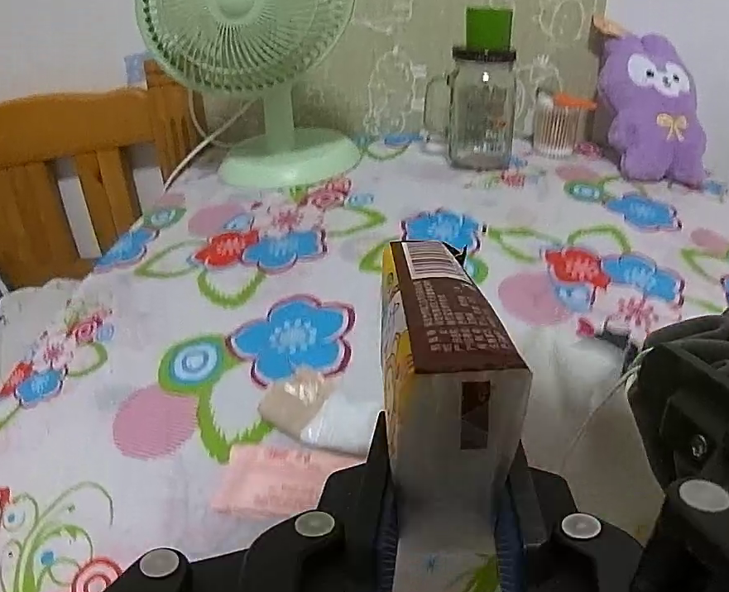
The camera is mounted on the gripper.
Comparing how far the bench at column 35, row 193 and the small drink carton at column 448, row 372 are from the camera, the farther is the bench.
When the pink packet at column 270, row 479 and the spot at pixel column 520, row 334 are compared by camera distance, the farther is the spot at pixel column 520, row 334.
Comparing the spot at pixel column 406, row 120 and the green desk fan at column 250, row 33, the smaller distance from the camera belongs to the green desk fan at column 250, row 33.
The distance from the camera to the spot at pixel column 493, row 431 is 8.5 centimetres.
